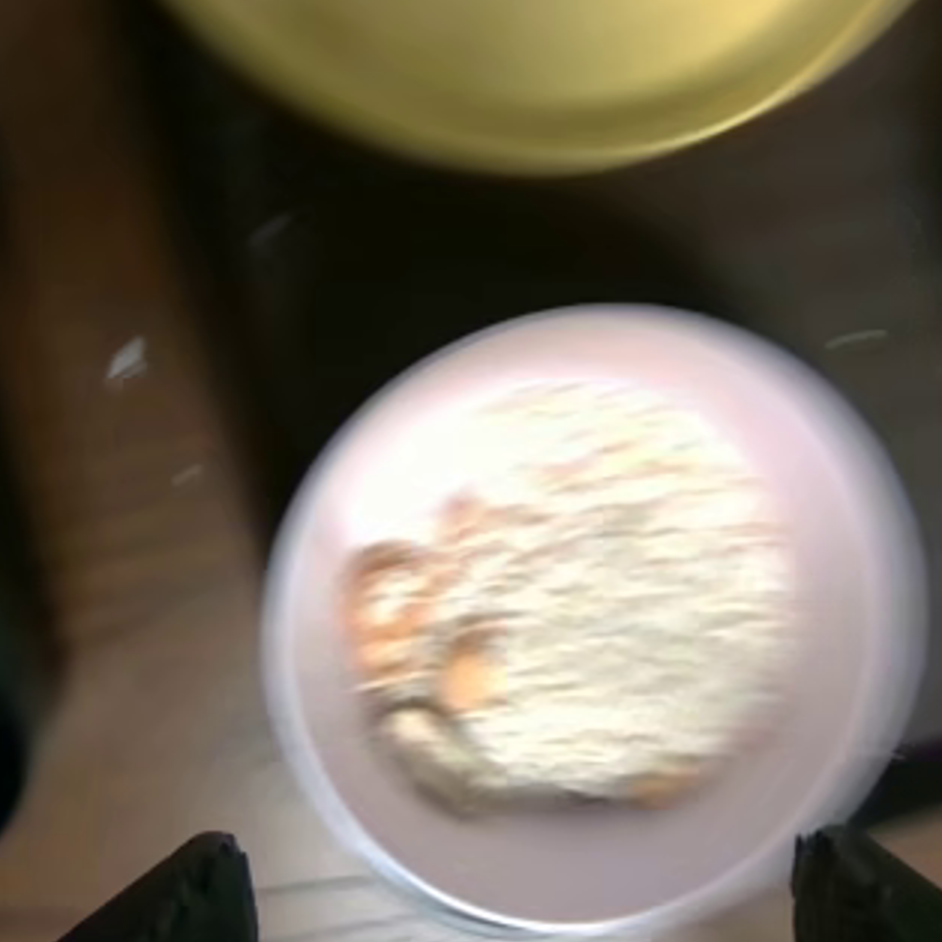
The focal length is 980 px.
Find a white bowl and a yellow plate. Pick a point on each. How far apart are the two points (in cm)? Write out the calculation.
White bowl: at (598, 868), depth ≈ 20.8 cm
Yellow plate: at (490, 82), depth ≈ 20.7 cm
Gap across the image ≈ 16.9 cm
Depth gap = 20.8 − 20.7 = 0.1 cm
Total distance = √(gap across the image² + depth gap²) = √(16.9² + 0.1²) = 16.9 cm
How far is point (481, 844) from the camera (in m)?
0.208
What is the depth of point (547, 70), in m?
0.208
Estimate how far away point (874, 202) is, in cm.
22.5
